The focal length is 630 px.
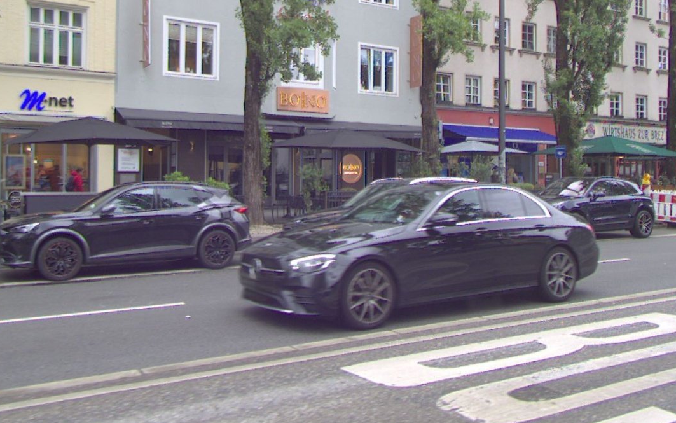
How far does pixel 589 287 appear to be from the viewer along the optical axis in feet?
27.7

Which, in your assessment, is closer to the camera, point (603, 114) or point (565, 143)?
point (565, 143)

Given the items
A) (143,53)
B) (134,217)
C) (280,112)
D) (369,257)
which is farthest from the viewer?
(280,112)

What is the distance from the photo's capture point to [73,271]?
978 centimetres

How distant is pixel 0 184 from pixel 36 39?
4.88 m

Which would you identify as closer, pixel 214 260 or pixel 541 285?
pixel 541 285

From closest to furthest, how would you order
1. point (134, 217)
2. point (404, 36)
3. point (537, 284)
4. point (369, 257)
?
point (369, 257) → point (537, 284) → point (134, 217) → point (404, 36)

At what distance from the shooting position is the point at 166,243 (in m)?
10.6

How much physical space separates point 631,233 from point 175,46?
19.3 meters

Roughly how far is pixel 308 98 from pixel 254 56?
724 cm

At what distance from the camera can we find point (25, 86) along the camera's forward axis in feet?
63.5

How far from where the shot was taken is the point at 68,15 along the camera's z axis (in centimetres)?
2017

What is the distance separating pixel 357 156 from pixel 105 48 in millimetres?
11348

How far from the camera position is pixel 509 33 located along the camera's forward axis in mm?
31993

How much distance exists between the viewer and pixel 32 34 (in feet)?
64.8

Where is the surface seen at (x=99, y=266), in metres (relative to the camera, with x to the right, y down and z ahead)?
(-4.14, 0.91, 10.60)

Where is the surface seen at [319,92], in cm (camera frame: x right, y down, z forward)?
(-76, -458, 2486)

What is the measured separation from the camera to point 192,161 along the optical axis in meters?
22.8

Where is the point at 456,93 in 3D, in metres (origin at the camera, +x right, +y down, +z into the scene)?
(5.62, -5.41, 30.21)

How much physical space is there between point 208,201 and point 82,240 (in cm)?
226

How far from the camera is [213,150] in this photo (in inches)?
921

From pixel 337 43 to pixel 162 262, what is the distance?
17.3 metres

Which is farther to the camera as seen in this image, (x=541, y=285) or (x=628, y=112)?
(x=628, y=112)
